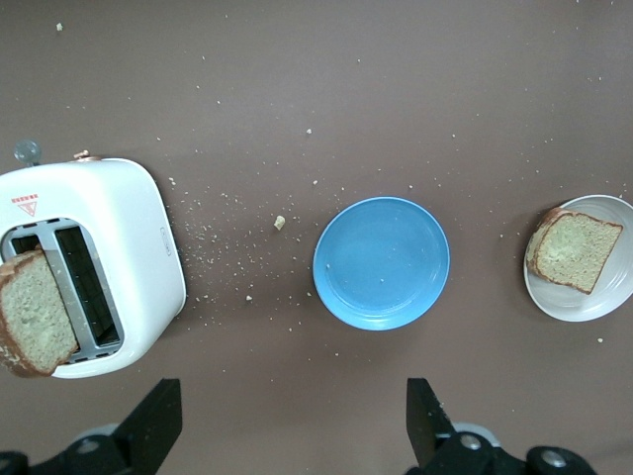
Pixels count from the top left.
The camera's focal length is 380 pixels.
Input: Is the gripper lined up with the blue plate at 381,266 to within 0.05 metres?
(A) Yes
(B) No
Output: (B) No
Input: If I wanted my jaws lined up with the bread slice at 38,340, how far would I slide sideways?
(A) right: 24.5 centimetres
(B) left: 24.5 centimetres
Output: (B) left: 24.5 centimetres
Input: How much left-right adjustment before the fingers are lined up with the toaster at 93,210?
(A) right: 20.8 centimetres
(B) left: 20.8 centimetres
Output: (B) left: 20.8 centimetres
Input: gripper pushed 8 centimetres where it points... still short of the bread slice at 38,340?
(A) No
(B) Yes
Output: (B) Yes
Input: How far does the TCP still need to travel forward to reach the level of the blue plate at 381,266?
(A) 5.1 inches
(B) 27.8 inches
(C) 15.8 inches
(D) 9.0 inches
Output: (C) 15.8 inches
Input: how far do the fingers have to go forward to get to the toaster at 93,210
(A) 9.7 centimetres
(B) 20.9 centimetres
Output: (B) 20.9 centimetres
